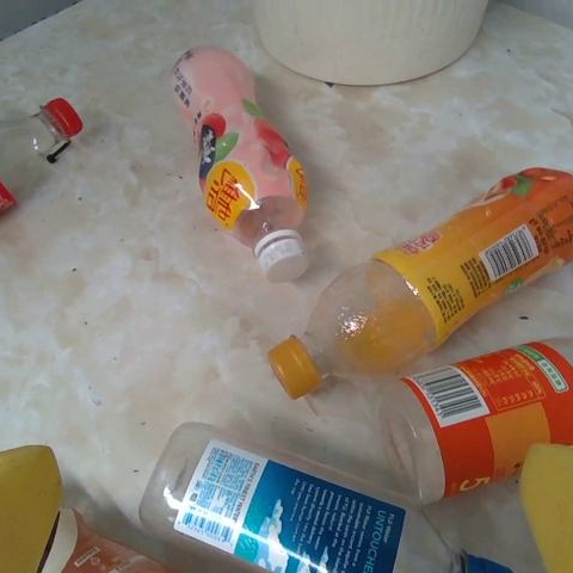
In this image, is the pink bottle at pixel <252, 176> narrower than 0.04m? (yes/no)
=> No
How far does the camera sit from the pink bottle at pixel <252, 176>? (in metres)
=> 0.288m
